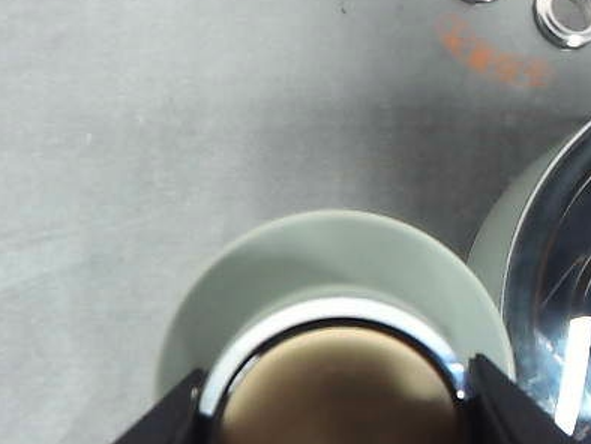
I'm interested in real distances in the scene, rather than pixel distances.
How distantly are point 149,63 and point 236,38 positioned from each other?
2.47 inches

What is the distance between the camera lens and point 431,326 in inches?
3.64

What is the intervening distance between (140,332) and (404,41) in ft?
0.850

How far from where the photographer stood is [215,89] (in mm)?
470

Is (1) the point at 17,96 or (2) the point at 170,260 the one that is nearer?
(2) the point at 170,260

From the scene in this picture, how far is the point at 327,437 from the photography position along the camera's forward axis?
0.277 ft

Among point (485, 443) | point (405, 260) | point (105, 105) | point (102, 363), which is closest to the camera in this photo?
point (485, 443)

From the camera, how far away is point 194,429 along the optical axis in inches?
3.52

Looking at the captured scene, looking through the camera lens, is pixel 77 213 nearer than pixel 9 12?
Yes

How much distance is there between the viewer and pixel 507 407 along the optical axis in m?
0.086

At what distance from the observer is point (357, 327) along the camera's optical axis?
90mm

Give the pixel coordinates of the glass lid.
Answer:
[152, 83]

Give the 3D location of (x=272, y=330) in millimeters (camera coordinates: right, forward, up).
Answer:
(-3, 92, -15)

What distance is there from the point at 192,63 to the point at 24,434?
263mm

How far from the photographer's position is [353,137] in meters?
0.450

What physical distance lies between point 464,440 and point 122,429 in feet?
1.271

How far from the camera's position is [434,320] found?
0.358 ft

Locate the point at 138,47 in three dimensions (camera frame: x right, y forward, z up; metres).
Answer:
(-0.108, 0.484, 0.122)
